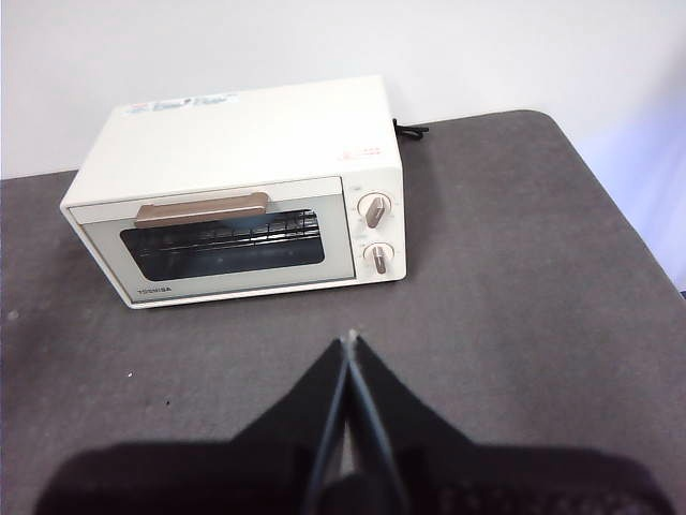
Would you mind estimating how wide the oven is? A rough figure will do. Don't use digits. thirty-six centimetres
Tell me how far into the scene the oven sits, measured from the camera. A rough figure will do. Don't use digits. fifty centimetres
